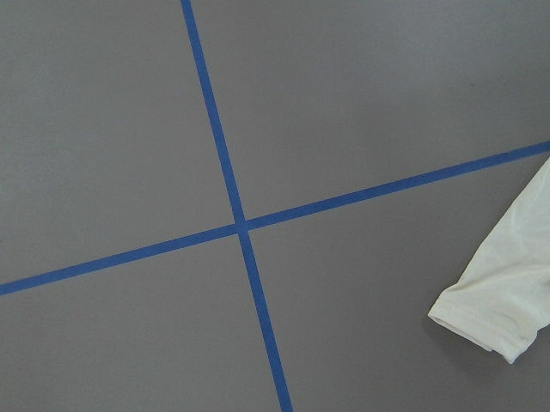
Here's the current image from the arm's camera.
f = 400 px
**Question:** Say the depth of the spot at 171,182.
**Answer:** 38.8 cm

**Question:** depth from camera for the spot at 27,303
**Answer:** 37.1 cm

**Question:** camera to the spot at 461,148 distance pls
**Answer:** 38.8 cm

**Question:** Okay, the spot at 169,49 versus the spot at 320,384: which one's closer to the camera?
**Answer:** the spot at 320,384

